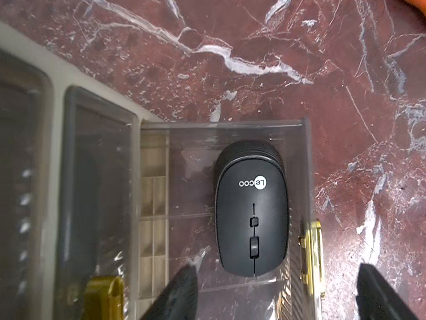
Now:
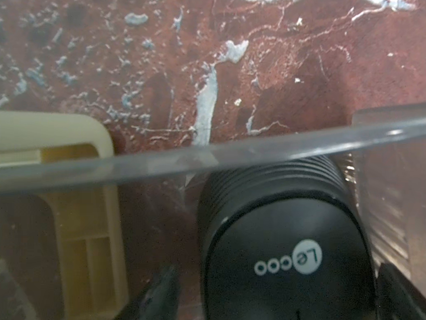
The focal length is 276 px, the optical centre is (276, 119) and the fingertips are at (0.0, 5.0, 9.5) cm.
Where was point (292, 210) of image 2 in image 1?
[255, 162]
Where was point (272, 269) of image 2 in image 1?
[245, 185]
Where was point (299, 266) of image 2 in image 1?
[256, 185]
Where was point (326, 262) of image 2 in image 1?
[267, 186]
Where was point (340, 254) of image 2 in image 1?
[273, 183]
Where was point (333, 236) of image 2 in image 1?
[271, 175]
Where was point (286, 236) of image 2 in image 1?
[252, 172]
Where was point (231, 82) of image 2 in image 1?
[227, 109]
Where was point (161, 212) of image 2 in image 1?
[187, 170]
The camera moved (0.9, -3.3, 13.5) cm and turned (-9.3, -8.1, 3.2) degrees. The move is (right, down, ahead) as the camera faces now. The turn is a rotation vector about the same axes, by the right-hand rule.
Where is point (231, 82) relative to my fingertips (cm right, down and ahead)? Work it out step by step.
In image 1: (227, 109)
Lens distortion: small
Without the rotation = (227, 109) rotated by (9.3, 8.1, -3.2) degrees = (264, 66)
Disparity in x = 264 - 231 = 33 px
Pixels from centre = 264 - 276 = -12 px
Depth = (focal length · move right - pixels from centre · move ahead) / disparity = (276 · 0.9 - (-12) · 13.5) / 33 = (248.4 - (-162)) / 33 = 410.4 / 33 = 12.4 cm
Right of the camera = (x - centre x) · depth / focal length = (231 - 276) · 12.4 / 276 = -2.0 cm
Down from the camera = (y - centre y) · depth / focal length = (82 - 119) · 12.4 / 276 = -1.7 cm
Offset = (right, down, depth) - fingertips = (-2.0, -1.7, 12.4) - (0.0, 5.0, 9.5) = (-2.0, -6.7, 2.9) cm
Between the fingers? no
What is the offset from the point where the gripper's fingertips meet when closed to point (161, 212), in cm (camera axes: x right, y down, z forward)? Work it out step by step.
In image 1: (187, 170)
Lens distortion: small
Without the rotation = (187, 170) rotated by (9.3, 8.1, -3.2) degrees = (231, 127)
Disparity in y = 127 - 212 = -85 px
Pixels from centre = 127 - 119 = 8 px
Depth = (focal length · move down - pixels from centre · move ahead) / disparity = (276 · (-3.3) - 8 · 13.5) / (-85) = (-910.8 - 108) / (-85) = -1018.8 / (-85) = 12.0 cm
Right of the camera ≈ -5.0 cm
Down from the camera ≈ 3.8 cm
Offset = (right, down, depth) - fingertips = (-5.0, 3.8, 12.0) - (0.0, 5.0, 9.5) = (-5.0, -1.2, 2.5) cm
Between the fingers? no
